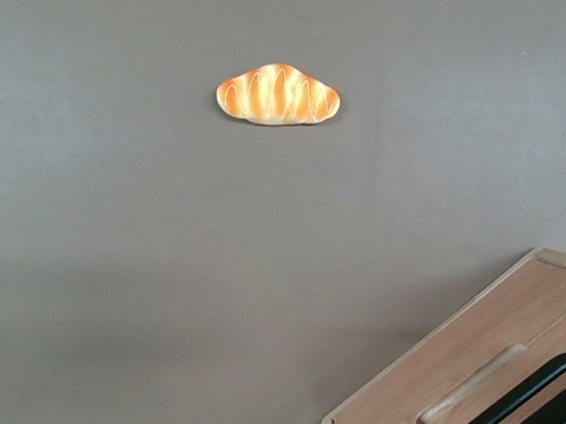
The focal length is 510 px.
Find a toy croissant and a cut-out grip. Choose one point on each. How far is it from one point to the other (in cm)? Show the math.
Toy croissant: pixel (278, 95), depth ≈ 54.9 cm
Cut-out grip: pixel (469, 387), depth ≈ 46.9 cm
Gap in the image plane ≈ 34.4 cm
Depth gap = 54.9 − 46.9 = 8.0 cm
Straight-line distance = √(gap in the image plane² + depth gap²) = √(34.4² + 8.0²) = 35.3 cm
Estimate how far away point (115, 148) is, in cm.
58.9
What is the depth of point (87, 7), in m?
0.566
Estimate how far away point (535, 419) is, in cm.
36.9
